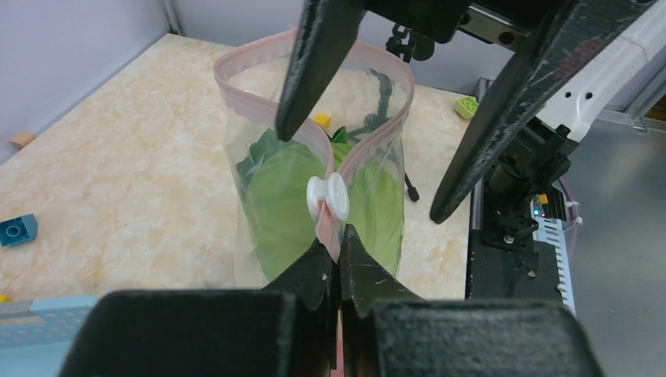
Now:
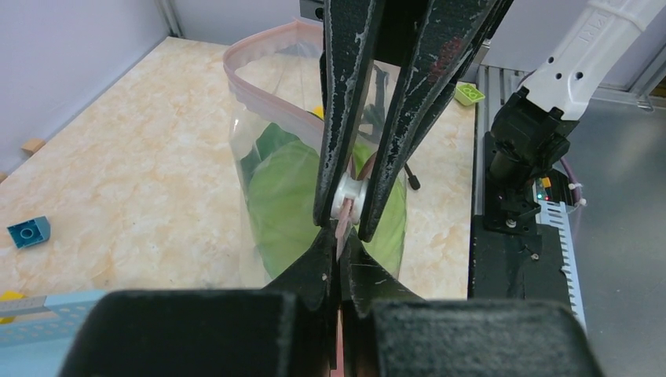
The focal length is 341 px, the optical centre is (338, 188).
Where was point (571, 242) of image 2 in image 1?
[567, 260]
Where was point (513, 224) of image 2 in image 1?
[510, 240]
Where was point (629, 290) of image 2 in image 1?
[623, 311]
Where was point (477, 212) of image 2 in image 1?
[475, 226]
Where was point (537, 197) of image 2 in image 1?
[534, 213]
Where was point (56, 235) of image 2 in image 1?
[44, 234]
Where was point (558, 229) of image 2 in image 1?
[554, 247]
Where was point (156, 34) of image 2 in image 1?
[155, 31]
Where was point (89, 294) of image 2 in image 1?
[77, 298]
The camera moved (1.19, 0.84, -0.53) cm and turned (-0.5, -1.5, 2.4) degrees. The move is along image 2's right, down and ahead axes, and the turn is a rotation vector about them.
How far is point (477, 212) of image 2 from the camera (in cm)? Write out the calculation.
Match in image 1: (475, 226)
Lens distortion: small
With the camera's turn undone = (475, 226) rotated by (0.5, 1.5, -2.4) degrees = (487, 217)
Disparity in x = 487 - 477 = 10 px
Pixels from centre = 487 - 338 = 149 px
Depth = (focal length * move right - pixels from centre * move ahead) / disparity = (341 * 1.19 - 149 * (-0.53)) / 10 = (405.79 - (-78.97)) / 10 = 484.76 / 10 = 48.5 cm
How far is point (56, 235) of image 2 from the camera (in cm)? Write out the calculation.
Match in image 1: (44, 234)
Lens distortion: small
With the camera's turn undone = (44, 234) rotated by (0.5, 1.5, -2.4) degrees = (62, 242)
Disparity in y = 242 - 235 = 7 px, too small to triangulate
Estimated depth ~ 46.4 cm
